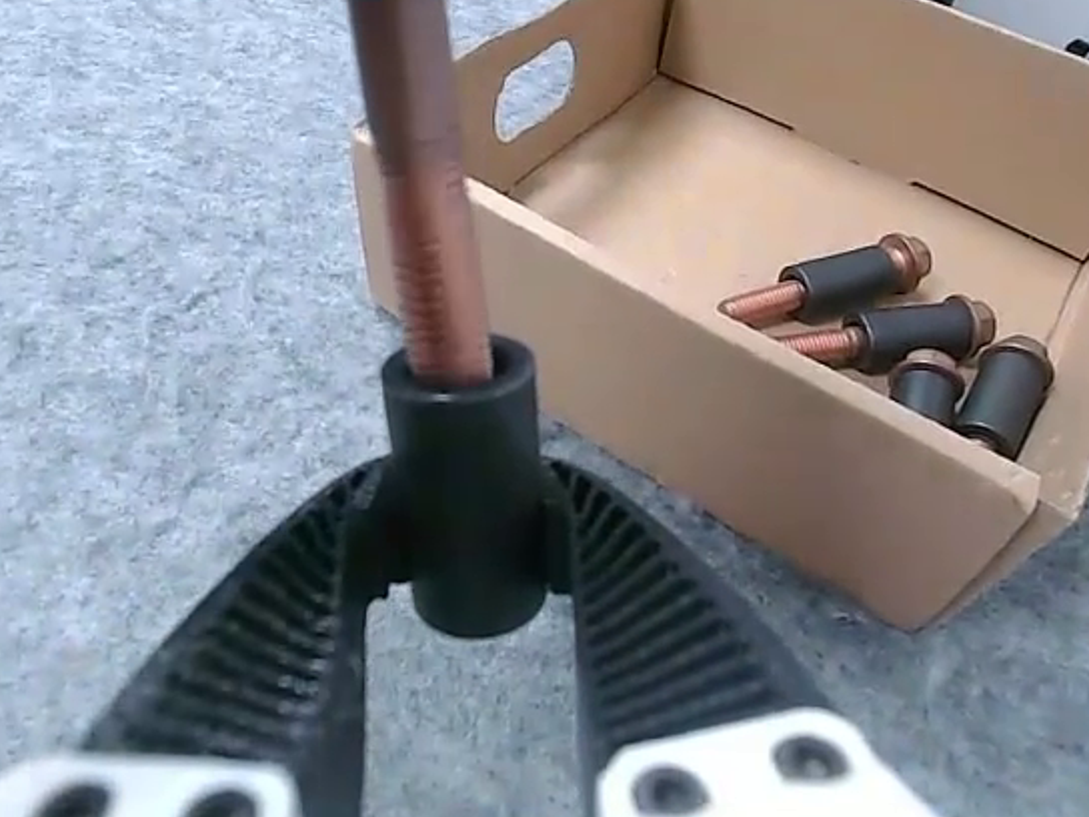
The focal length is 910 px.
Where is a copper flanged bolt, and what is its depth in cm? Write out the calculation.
Position in the image: (819, 289)
Edges: (818, 259), (836, 316)
Size in the image = √((836 - 818)² + (316 - 259)²) = 60 px
Actual size ≈ 1.9 cm
Distance from the camera = focal length × actual size / size in the image = 910 × 1.9 / 60 = 28.8 cm
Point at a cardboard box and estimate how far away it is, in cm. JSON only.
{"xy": [771, 109], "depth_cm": 37.1}
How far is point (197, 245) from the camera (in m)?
0.308
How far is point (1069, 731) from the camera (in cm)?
21.7
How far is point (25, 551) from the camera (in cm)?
23.3
